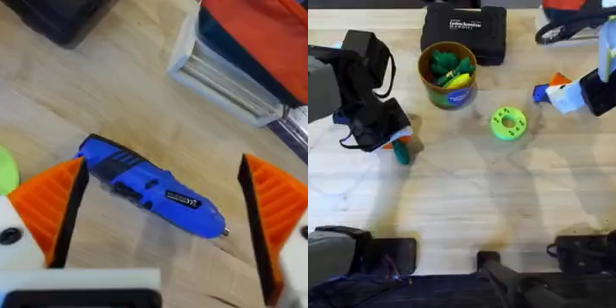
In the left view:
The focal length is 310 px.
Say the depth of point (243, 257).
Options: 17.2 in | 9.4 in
17.2 in
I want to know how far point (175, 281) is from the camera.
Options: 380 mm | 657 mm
380 mm
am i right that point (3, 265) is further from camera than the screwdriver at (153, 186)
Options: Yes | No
No
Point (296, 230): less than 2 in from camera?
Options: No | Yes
No
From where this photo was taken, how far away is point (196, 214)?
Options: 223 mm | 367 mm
367 mm
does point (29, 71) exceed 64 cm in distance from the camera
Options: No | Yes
No
